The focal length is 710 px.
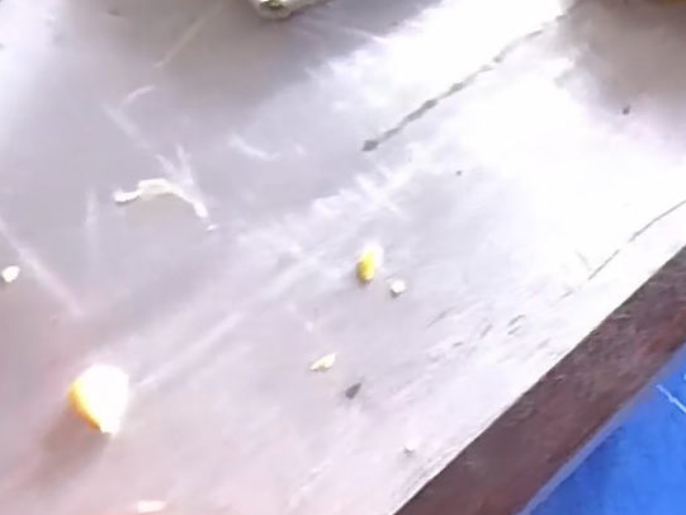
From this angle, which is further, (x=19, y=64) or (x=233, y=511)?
(x=19, y=64)

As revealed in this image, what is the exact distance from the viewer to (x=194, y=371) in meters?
0.340

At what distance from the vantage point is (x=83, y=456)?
12.92 inches

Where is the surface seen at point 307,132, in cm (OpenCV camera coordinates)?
(-1.7, -6.7, 39.1)

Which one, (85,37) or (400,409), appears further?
(85,37)

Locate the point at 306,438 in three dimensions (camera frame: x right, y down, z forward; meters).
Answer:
(-0.015, 0.080, 0.323)

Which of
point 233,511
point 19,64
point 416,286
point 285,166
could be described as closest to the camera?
point 233,511

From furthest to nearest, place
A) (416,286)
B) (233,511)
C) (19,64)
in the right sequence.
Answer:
(19,64) → (416,286) → (233,511)

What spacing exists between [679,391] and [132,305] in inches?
36.24

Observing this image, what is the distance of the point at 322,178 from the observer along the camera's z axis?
1.236 feet

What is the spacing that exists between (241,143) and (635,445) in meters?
0.808

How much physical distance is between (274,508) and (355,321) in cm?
8.9

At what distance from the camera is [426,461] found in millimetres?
310

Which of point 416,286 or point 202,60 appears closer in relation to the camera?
point 416,286

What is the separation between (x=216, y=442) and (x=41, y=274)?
0.121 m

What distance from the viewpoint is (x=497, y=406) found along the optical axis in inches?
12.39

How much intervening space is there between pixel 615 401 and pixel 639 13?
25.0 cm

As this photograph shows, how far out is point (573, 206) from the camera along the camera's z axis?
14.14 inches

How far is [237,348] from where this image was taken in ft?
1.129

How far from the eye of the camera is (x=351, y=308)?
0.346m

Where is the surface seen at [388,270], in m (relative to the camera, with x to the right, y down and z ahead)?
(0.024, 0.007, 0.351)

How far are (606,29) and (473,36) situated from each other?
0.270 feet

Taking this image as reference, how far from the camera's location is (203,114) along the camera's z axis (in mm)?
401
